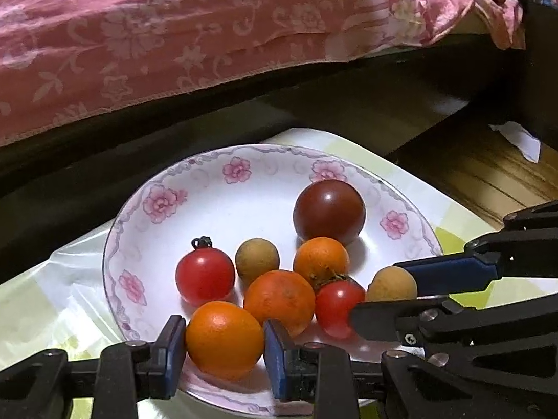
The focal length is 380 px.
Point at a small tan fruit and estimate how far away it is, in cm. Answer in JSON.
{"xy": [257, 254], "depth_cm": 19.2}
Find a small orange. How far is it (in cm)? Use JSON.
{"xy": [223, 338], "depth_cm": 13.7}
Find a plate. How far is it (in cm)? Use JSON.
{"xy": [228, 194], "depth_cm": 25.0}
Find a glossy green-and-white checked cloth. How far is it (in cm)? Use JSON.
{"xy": [49, 306], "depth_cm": 19.4}
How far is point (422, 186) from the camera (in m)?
0.276
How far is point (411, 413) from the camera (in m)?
0.064
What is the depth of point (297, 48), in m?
0.292
